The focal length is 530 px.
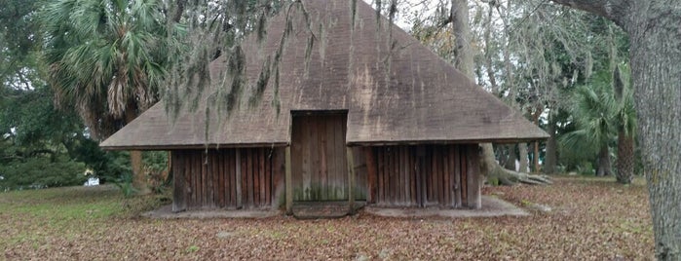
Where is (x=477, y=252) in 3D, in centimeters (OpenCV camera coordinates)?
(178, 159, 683)

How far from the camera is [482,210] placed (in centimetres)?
1050

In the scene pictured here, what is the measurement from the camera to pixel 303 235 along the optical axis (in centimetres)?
841

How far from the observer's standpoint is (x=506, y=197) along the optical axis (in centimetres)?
1334

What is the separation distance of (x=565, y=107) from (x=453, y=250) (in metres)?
15.5

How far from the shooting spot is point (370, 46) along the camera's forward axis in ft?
39.4

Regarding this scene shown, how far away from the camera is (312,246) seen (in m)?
7.46

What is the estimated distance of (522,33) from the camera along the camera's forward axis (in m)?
11.7

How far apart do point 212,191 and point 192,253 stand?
4007mm

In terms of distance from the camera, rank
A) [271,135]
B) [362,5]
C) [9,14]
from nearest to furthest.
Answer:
1. [271,135]
2. [362,5]
3. [9,14]

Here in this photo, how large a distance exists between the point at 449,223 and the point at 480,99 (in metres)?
2.78

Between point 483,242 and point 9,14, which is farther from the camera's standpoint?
point 9,14

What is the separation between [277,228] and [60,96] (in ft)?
30.0

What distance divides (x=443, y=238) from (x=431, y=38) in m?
10.1

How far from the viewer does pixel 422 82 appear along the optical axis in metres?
11.1

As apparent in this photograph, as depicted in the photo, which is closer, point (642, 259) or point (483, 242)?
point (642, 259)

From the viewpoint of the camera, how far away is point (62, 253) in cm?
755

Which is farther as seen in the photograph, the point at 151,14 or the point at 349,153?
the point at 151,14

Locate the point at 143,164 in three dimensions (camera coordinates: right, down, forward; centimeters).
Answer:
(-603, 103, 1616)

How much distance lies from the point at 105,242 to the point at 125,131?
302 cm

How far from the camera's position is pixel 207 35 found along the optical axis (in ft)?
25.3

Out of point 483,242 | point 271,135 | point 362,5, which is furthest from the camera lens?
point 362,5

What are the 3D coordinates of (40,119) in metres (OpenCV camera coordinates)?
(-10.20, -0.38, 17.91)
